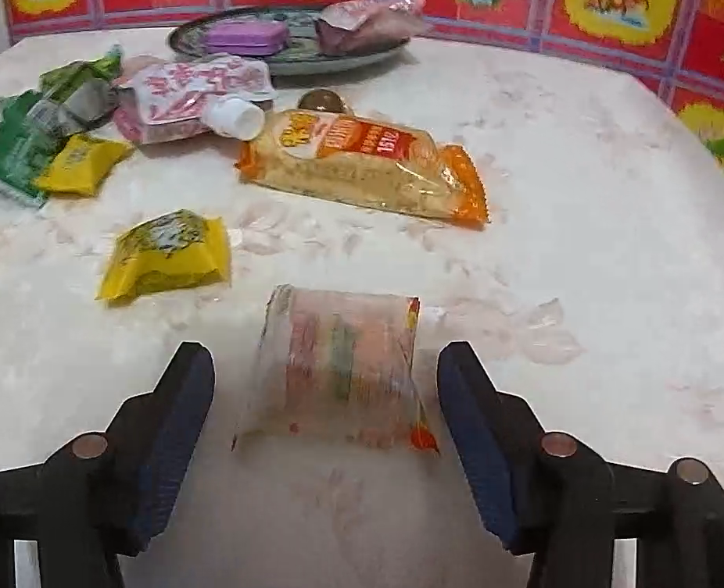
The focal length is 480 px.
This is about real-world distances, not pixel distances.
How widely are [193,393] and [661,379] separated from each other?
134mm

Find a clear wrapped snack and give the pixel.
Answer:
(339, 368)

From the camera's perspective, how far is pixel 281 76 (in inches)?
10.82

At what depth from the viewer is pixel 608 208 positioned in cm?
19.0

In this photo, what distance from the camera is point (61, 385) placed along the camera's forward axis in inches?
4.66

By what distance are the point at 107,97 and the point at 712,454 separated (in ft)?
0.991

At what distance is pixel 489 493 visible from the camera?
0.079 m

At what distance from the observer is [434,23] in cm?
36.7

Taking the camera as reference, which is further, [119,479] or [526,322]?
[526,322]

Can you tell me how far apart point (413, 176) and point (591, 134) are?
0.137 metres

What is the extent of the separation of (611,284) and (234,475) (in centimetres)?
13.8

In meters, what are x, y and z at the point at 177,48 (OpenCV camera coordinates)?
(-0.123, -0.162, 0.273)

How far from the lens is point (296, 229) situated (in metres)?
0.172

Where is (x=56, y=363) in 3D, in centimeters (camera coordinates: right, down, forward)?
(-9.1, 2.4, 12.3)

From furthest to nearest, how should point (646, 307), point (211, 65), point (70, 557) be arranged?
point (211, 65), point (646, 307), point (70, 557)

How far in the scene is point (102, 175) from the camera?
184 millimetres

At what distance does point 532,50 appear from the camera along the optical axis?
370 mm

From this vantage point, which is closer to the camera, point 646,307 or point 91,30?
point 646,307
